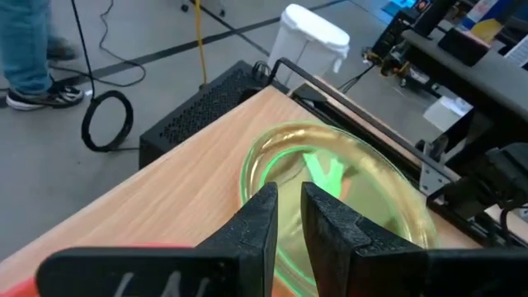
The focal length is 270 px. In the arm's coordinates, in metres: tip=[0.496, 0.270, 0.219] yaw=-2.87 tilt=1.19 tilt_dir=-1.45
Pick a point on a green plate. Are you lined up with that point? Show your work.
Green plate: at (346, 186)
Going straight down, the gripper lands at: (247, 256)
Offset right in the picture ≈ 0.079 m
Offset up in the picture ≈ 0.070 m
Picture right, in the arm's axes = (cos(yaw), sin(yaw)) = (cos(-2.87), sin(-2.87)) = (-0.963, -0.268)
Picture up, in the arm's axes = (-sin(yaw), cos(yaw)) = (0.268, -0.963)
Move = offset right × picture right + offset up × picture up = 0.079 × (-0.963, -0.268) + 0.070 × (0.268, -0.963) = (-0.057, -0.089) m
New position = tip + move = (0.496, 0.270) + (-0.057, -0.089) = (0.439, 0.181) m
Distance to move = √((-0.057)² + (-0.089)²) = 0.106 m
Lined up (within 0.02 m)? 0.106 ≥ 0.02, so no
